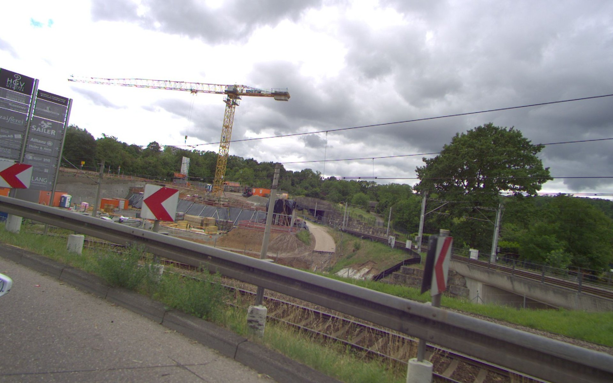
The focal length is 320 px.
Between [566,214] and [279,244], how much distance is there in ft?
147

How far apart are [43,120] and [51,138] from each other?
42cm

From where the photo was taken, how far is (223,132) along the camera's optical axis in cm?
7859

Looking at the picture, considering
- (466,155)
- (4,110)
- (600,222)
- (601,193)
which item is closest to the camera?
(4,110)

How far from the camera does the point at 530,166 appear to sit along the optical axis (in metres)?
44.6

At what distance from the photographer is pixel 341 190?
13766 mm

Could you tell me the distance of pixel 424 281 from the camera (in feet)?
94.2

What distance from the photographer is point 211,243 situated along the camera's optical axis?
149 ft

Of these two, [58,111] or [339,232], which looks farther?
[339,232]

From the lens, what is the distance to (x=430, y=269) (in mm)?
29341

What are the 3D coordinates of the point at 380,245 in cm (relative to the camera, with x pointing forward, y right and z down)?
(4018, 922, 553)

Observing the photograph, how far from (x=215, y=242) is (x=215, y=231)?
17.4 feet

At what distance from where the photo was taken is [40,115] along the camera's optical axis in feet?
24.9

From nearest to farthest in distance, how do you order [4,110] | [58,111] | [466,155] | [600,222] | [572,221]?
[4,110], [58,111], [466,155], [600,222], [572,221]

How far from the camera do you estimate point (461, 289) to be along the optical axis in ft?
91.1

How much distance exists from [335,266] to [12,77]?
3490 centimetres

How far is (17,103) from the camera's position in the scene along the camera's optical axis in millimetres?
7287

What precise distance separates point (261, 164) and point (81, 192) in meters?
67.4

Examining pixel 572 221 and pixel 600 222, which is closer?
pixel 600 222

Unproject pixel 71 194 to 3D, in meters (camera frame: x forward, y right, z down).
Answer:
(65.78, -49.27, -1.18)

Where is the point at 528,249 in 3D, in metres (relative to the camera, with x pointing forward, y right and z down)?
(48.57, 33.99, 7.33)

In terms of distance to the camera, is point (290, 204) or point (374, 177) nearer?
point (374, 177)

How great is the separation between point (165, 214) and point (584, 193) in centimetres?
1102
